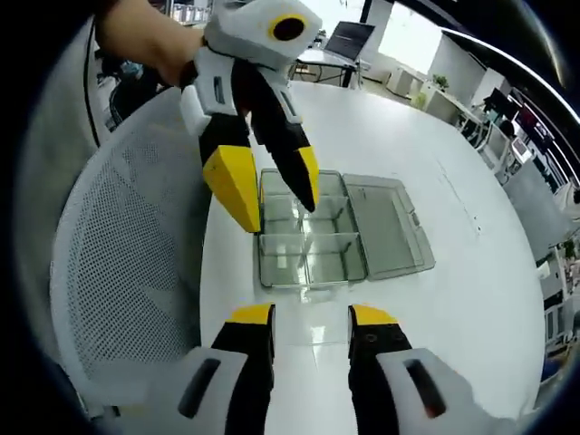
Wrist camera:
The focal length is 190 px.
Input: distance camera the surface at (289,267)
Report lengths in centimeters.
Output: Roughly 23.6 cm from the viewpoint.
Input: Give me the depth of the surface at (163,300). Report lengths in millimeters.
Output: Roughly 159 mm from the viewpoint.
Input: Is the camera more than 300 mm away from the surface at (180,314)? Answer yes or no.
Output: No
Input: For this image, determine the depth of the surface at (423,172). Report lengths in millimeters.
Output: About 413 mm.
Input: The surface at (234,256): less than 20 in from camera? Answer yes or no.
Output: Yes
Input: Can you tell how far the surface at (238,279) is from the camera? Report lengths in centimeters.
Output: The depth is 21.7 cm.
